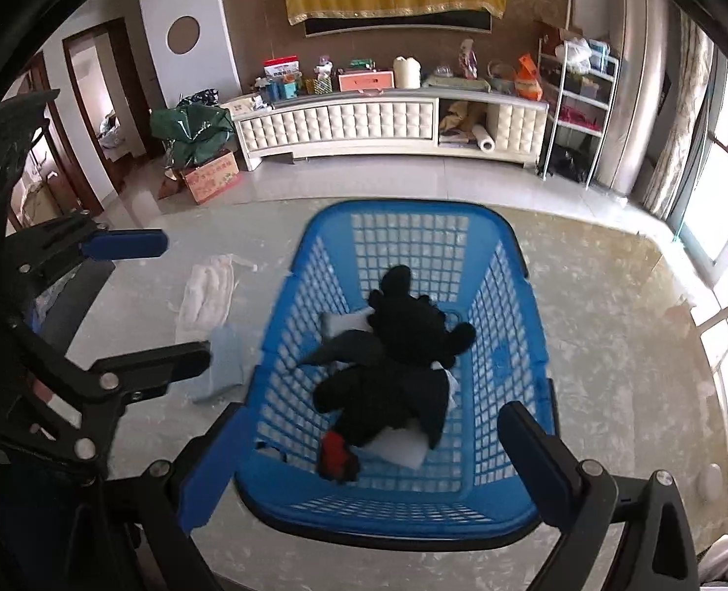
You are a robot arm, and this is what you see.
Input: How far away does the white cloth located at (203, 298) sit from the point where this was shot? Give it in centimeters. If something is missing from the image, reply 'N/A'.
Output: 37.8cm
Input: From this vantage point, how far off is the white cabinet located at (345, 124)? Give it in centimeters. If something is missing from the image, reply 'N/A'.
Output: 140.3cm
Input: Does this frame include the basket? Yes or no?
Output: Yes
